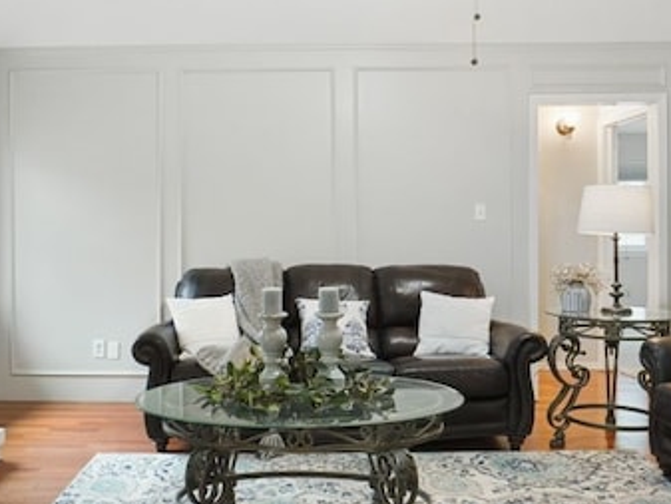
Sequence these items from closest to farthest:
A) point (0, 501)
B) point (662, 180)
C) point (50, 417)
point (0, 501), point (50, 417), point (662, 180)

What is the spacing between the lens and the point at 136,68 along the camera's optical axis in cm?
475

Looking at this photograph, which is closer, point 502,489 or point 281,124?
point 502,489

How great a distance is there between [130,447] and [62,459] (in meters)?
0.36

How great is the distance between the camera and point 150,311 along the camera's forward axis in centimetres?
481

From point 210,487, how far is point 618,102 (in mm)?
3876

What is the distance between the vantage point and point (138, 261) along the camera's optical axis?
479 cm

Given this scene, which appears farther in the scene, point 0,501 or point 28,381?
point 28,381

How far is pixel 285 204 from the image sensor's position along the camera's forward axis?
4.88 m

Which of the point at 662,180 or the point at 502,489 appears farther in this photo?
the point at 662,180

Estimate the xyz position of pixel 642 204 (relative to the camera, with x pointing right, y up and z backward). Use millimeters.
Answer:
(1654, 262, -4141)

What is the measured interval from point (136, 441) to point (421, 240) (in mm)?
2259

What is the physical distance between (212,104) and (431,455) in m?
2.63

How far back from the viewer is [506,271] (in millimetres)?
4995

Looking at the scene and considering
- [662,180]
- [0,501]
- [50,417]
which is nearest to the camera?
[0,501]

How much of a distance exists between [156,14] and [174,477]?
9.42 ft

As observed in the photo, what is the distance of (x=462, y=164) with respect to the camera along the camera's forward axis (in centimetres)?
496

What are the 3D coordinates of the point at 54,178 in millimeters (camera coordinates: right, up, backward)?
(-1901, 498, -4738)

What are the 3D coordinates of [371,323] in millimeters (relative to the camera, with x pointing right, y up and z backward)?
(206, -433, -4442)

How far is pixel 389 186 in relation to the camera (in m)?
4.93

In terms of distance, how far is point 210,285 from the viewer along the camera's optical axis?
4.30 meters

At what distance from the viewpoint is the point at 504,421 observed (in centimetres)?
381

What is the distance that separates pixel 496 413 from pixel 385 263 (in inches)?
56.9
